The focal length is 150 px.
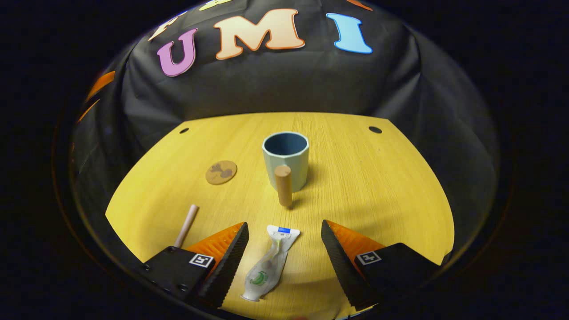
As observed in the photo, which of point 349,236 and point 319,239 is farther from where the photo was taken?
point 319,239

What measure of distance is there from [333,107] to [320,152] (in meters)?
0.34

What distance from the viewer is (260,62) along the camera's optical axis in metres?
0.42

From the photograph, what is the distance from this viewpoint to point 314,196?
271mm

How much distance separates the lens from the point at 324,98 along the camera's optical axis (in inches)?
21.27

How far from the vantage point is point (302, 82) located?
19.43 inches

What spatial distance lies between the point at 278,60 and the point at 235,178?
52.0cm

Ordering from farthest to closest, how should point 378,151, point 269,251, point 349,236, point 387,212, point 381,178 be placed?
point 378,151, point 381,178, point 387,212, point 269,251, point 349,236

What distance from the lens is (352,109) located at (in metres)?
0.56

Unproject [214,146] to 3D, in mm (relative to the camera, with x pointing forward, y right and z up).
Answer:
(433, -237, 68)

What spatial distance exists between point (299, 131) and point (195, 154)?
362 millimetres

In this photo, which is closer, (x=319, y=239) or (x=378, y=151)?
(x=319, y=239)

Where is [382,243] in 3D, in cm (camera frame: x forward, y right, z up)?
(16.9, 17.2, -15.9)

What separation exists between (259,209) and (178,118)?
71.9 cm

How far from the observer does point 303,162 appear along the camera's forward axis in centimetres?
24.2

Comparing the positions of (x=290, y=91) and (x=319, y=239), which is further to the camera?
(x=290, y=91)

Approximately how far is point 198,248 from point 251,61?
0.65 meters

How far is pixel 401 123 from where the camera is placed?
0.55 metres

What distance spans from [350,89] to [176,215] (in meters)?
0.77

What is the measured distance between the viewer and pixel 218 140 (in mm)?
459

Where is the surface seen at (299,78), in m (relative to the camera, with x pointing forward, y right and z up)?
(0.478, 0.060, 0.394)

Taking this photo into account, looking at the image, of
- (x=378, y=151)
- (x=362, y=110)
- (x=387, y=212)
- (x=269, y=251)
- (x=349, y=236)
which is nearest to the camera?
(x=349, y=236)

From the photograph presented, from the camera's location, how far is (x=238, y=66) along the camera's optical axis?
436 millimetres
